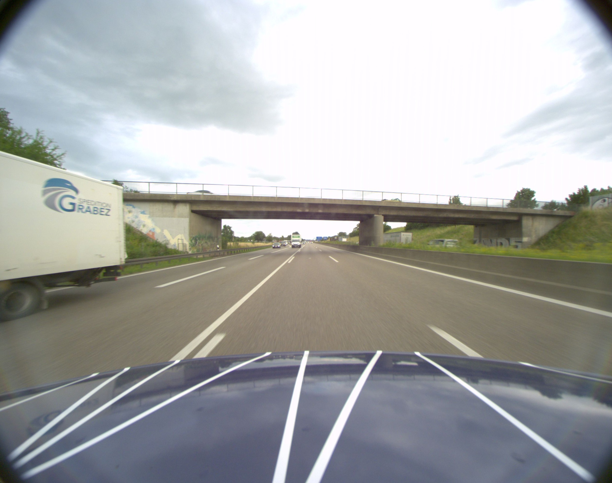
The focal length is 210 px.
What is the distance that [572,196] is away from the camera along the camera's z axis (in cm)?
4736

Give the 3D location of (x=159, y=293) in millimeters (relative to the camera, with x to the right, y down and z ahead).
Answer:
(-5011, 1690, 7317)

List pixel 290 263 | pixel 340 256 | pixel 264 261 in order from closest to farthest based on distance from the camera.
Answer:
pixel 290 263, pixel 264 261, pixel 340 256

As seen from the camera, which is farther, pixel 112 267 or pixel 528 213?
pixel 528 213

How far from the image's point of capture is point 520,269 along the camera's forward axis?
6547mm

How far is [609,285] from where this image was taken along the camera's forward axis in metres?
4.60

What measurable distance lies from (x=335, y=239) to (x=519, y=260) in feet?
179

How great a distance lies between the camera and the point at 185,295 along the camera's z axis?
698cm

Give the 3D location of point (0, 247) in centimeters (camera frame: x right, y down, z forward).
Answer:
(-600, 8, 420)

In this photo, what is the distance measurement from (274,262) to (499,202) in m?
31.0

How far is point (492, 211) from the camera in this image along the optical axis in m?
28.8

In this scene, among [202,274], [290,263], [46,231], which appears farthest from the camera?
[290,263]

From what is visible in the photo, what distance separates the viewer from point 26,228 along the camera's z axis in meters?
4.59

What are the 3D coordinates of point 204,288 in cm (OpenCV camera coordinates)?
(-382, 166, 800)

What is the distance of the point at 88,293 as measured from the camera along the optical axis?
750 cm

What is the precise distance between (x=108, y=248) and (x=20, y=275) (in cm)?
211

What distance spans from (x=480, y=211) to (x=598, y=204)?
14.6 metres

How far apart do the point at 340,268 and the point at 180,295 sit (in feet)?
27.5

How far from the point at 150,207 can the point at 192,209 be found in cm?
384

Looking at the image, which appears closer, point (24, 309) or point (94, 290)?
point (24, 309)

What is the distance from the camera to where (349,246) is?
34067 millimetres

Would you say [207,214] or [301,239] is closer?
[207,214]

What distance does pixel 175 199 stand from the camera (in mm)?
21272
